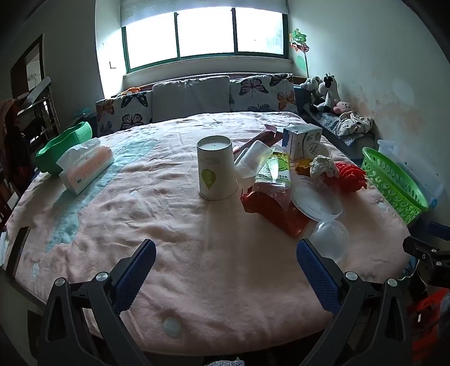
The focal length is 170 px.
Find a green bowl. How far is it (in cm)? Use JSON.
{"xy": [80, 136], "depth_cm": 39.4}
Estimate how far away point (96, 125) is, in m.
1.10
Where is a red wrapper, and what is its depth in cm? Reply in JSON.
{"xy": [291, 221], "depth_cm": 22.1}
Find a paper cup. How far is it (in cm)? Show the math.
Position in the image: (218, 183)
Edge pixels: (215, 135), (218, 200)
Size in pixels = sqrt((218 - 215)^2 + (200 - 135)^2) = 65 px
Real size: about 10.2 cm
Distance = focal length * real size / size in pixels = 170 * 10.2 / 65 = 26.7 cm
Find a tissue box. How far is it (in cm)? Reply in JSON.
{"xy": [302, 139], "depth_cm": 33.4}
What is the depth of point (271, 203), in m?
0.23
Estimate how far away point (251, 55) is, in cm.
163.2
